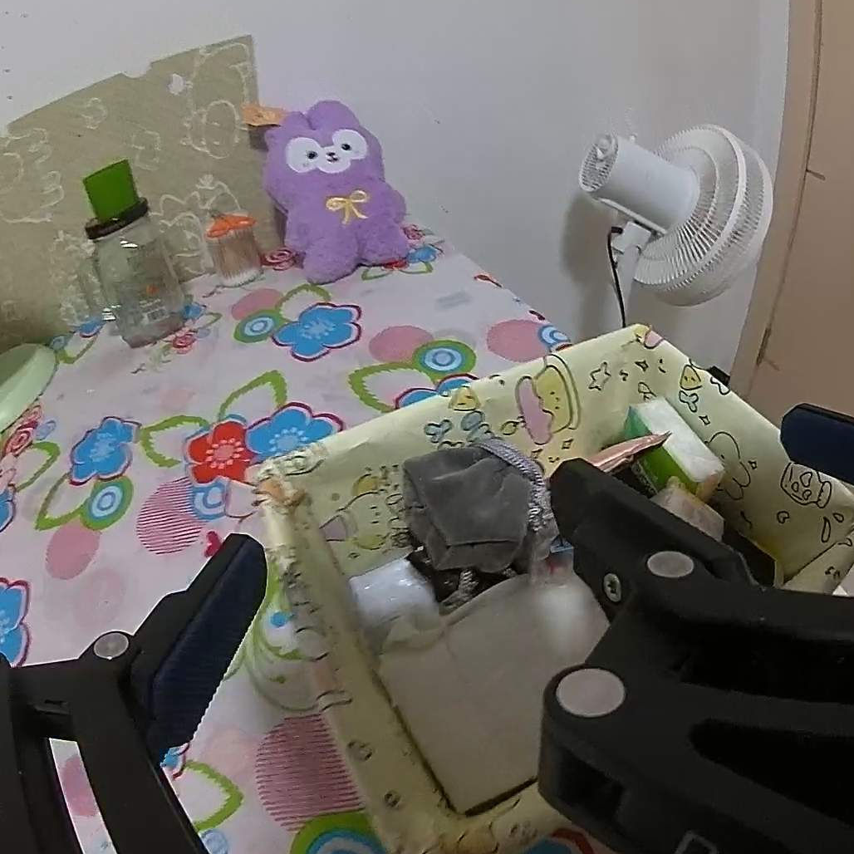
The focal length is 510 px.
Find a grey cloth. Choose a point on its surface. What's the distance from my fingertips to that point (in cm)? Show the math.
Where the fingertips would meet: at (456, 532), depth ≈ 13.1 cm
Grey cloth: at (468, 502), depth ≈ 18.4 cm
Forward = object depth - fingertip depth = 18.4 - 13.1 = 5.3 cm
Right of the fingertips ≈ 0.4 cm
Down from the fingertips ≈ 0.3 cm
Total distance = sqrt(forward^2 + right^2 + down^2) = sqrt(5.3^2 + 0.4^2 + 0.3^2) = 5.3 cm
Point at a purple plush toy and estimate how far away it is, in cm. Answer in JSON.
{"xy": [325, 164], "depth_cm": 48.6}
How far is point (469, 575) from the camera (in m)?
0.19
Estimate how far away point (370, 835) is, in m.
0.15
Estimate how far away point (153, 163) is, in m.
0.47
